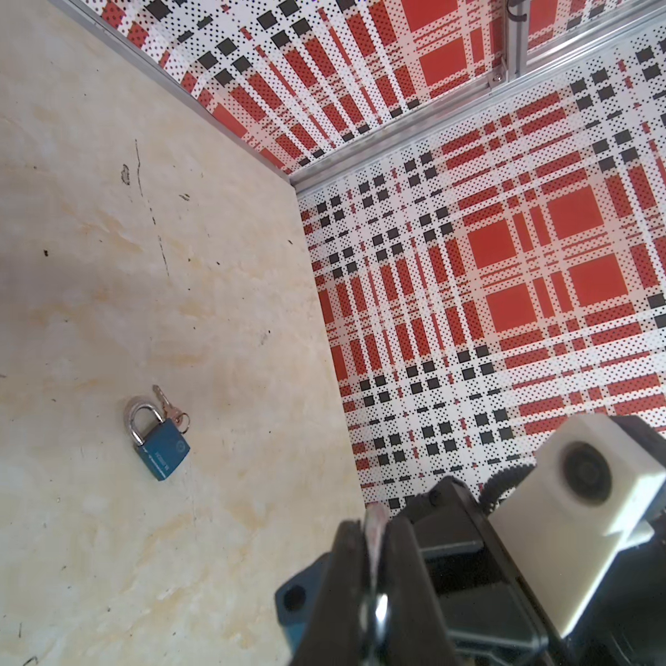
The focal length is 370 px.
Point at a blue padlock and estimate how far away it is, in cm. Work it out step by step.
Location: (163, 449)
Edge pixels: (132, 401), (176, 467)
Apparent span = √((176 - 132)² + (467 - 401)²) = 79 px
Real span ≈ 6.5 cm
Distance from the camera = focal length × real span / apparent span = 370 × 6.5 / 79 = 30.4 cm
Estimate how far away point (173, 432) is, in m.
0.336
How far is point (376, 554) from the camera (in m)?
0.082
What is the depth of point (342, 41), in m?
0.548
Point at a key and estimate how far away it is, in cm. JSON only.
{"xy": [174, 414], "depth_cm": 35.6}
